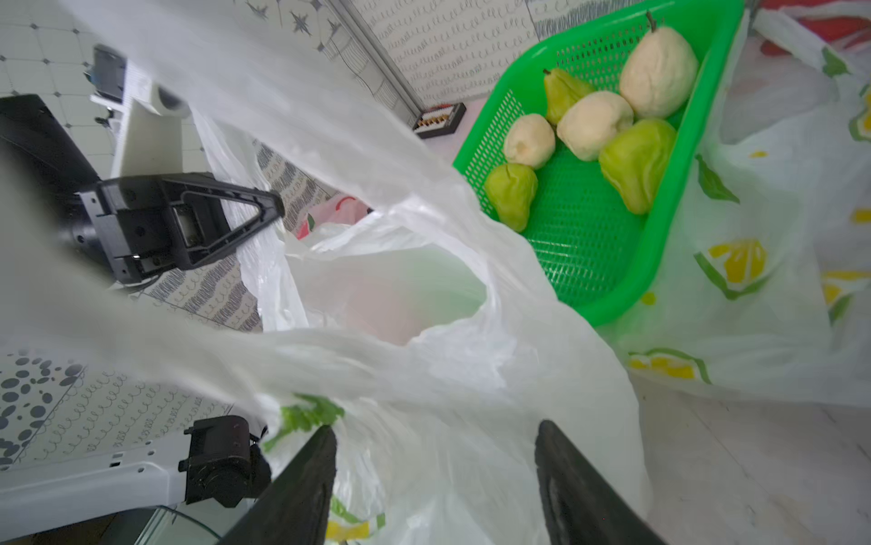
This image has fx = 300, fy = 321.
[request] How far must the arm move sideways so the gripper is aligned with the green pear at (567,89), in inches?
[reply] Right: 6.9 in.
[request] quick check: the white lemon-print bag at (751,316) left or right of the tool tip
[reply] Right.
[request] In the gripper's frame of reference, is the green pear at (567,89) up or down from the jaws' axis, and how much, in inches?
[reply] Up: 4.1 in.
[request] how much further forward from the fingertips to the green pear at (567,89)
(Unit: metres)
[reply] 0.397 m.
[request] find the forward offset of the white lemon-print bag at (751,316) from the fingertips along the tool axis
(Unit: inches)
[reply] 4.6 in.
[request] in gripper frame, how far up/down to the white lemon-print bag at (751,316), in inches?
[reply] Down: 1.5 in.
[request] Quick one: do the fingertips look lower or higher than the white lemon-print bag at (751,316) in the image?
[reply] Lower.
